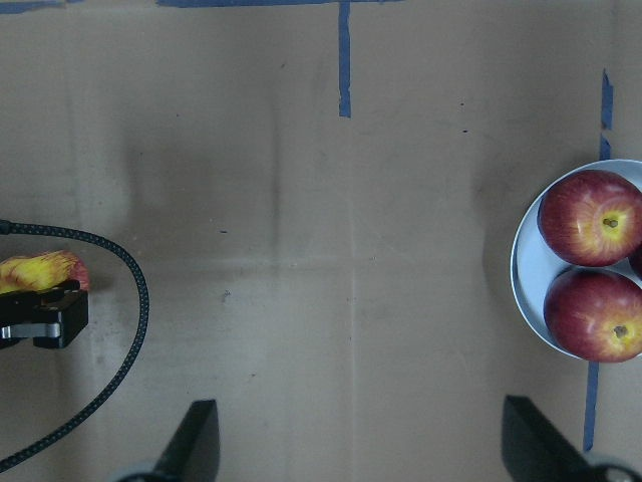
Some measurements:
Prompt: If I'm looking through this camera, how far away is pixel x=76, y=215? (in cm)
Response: 43.4

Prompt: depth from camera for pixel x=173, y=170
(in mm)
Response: 428

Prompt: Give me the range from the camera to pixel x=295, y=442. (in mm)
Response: 457

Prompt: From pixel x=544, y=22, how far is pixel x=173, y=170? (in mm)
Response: 356

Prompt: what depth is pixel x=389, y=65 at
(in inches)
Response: 16.3

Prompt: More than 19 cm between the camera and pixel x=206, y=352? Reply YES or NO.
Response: YES.

